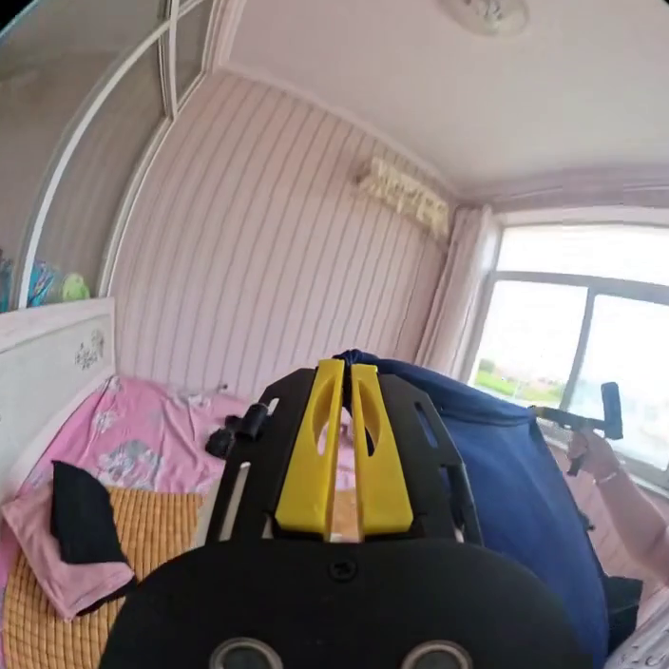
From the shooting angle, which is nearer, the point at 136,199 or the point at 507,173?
the point at 136,199

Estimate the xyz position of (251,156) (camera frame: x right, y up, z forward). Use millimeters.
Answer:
(-735, 1550, 1999)

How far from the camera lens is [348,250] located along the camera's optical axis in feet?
8.317

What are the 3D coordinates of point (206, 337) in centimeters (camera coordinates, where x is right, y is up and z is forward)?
(-111.9, -1.3, 220.4)

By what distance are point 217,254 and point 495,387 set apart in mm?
3055

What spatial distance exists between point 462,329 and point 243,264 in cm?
235.2

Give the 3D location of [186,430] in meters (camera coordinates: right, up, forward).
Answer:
(-0.957, -0.592, 1.499)

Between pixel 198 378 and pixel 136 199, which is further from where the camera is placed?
pixel 198 378

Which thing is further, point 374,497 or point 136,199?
point 136,199

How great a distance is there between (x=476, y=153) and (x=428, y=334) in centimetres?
207.6

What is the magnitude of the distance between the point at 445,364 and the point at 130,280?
3172 millimetres

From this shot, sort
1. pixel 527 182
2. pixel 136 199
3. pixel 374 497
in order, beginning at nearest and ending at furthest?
1. pixel 374 497
2. pixel 136 199
3. pixel 527 182

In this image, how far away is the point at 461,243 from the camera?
284.2 centimetres

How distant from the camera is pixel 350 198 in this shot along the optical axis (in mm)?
2427

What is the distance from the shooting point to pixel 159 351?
2052 mm

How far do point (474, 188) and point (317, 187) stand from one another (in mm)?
1954

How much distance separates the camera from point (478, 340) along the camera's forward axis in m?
2.836

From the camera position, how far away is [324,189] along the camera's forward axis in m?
2.316

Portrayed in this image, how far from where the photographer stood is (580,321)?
74.26 inches

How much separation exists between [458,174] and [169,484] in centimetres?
375.5

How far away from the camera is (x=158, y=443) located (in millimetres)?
1262

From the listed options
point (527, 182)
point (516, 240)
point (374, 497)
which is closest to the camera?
point (374, 497)

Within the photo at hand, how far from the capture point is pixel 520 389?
7.630ft
